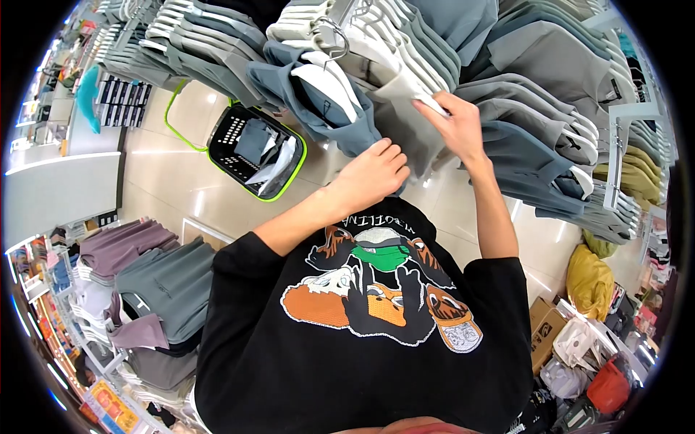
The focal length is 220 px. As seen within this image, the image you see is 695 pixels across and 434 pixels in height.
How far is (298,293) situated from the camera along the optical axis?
26.1cm

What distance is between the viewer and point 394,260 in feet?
1.026

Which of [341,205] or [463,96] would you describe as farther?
[463,96]

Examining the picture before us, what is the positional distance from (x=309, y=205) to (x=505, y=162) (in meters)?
0.549

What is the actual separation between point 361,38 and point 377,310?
0.324 m

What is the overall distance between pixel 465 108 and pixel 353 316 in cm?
31.4

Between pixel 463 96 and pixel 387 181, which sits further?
pixel 463 96

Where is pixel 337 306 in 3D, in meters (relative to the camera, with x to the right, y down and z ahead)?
(-0.009, 0.102, 0.238)

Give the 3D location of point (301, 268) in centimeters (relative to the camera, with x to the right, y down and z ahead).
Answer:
(-6.4, 7.6, 31.9)

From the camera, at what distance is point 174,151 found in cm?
134.4

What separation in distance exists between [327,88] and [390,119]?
0.637 feet

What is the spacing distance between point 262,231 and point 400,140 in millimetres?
374

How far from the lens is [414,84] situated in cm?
26.5

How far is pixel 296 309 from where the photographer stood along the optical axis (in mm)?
232

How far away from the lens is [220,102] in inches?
55.78

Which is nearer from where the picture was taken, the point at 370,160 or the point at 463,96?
the point at 370,160

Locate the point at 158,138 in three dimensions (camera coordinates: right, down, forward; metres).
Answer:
(-1.606, -0.677, 1.320)

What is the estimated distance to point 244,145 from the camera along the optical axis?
1121mm

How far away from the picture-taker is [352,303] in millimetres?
238

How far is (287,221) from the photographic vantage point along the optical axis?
12.86 inches

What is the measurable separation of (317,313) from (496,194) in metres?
0.329
